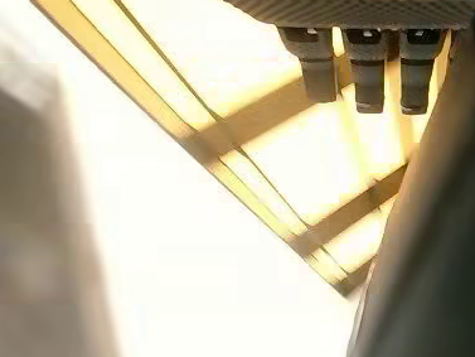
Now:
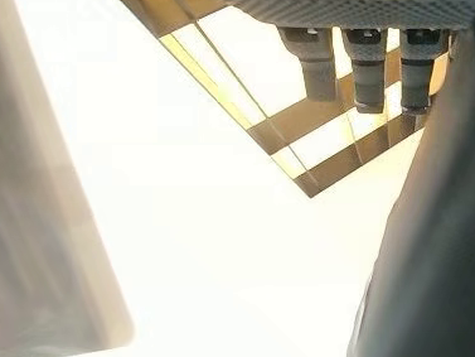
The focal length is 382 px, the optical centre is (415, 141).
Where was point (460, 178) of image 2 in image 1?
on the gripper
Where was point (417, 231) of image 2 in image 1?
on the gripper
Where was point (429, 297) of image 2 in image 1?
on the gripper
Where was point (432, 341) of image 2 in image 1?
on the gripper
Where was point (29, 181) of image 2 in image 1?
out of view
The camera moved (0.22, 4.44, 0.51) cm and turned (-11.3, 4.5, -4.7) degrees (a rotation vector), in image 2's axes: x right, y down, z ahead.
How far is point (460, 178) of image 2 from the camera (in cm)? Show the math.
Match in image 1: it moves with the camera, so can't triangulate
Depth by eye ≈ 6.1 cm
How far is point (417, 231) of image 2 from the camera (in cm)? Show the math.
Match in image 1: it moves with the camera, so can't triangulate
Depth by eye ≈ 6.9 cm
